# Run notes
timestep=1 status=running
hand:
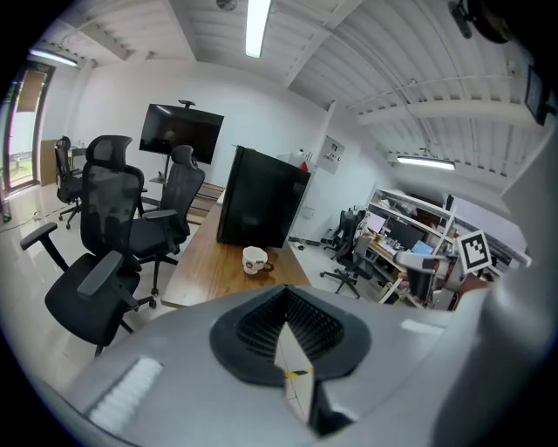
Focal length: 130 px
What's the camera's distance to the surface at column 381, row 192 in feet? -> 9.8
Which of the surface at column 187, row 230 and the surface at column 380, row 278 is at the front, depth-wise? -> surface at column 187, row 230
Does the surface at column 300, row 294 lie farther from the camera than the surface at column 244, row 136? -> no
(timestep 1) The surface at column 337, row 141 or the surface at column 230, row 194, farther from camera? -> surface at column 337, row 141
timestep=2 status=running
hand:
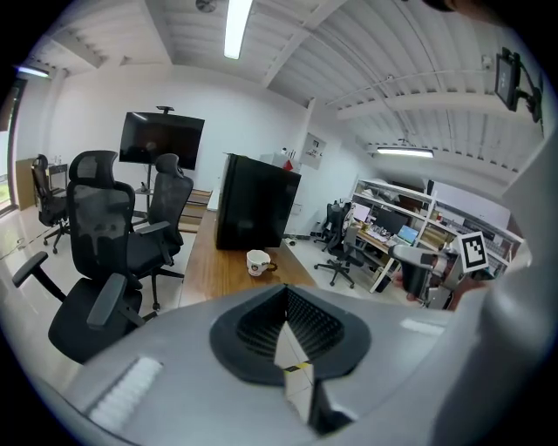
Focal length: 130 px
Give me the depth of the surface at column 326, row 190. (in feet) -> 9.1
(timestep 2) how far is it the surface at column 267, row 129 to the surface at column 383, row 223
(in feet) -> 9.1
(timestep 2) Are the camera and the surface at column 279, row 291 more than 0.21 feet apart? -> yes
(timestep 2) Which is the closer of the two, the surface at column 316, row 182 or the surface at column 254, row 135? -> surface at column 254, row 135
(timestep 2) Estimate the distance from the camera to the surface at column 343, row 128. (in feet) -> 7.7
